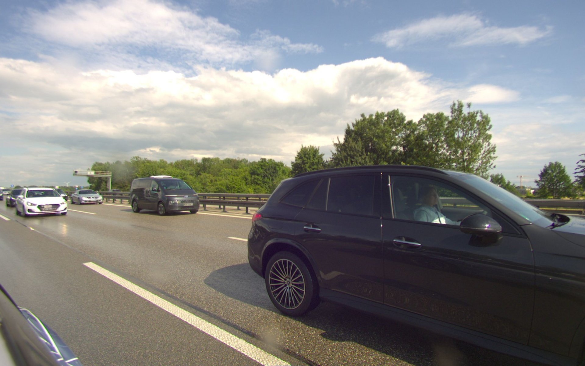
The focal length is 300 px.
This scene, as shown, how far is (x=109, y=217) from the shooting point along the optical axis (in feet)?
49.8

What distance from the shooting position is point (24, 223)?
12.9 m

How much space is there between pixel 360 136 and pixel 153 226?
120 ft

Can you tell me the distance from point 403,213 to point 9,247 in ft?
31.4

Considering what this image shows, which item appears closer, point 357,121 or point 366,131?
point 366,131

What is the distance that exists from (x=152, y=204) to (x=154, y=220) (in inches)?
90.6

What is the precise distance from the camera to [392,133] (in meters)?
43.2

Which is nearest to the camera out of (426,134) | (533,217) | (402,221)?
(533,217)

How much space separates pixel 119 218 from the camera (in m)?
14.5

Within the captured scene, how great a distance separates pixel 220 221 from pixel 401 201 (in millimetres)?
10129

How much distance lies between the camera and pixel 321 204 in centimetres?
398

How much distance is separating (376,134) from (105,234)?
3959cm

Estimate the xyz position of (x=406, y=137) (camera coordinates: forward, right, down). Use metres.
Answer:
(37.71, 14.77, -5.38)

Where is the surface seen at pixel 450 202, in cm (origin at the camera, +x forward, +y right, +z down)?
(243, 131, 16)

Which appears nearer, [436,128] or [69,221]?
[69,221]

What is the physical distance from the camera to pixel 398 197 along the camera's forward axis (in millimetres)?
3831

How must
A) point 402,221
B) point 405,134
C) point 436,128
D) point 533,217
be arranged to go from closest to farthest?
point 533,217 → point 402,221 → point 436,128 → point 405,134

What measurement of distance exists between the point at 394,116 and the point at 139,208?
32.9 meters

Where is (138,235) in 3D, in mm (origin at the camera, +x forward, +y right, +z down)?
(9167, -4501, 1564)

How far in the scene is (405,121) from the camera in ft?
128

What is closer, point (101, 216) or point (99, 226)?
point (99, 226)

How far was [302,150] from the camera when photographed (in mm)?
46608

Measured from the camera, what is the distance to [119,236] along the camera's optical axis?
9061mm
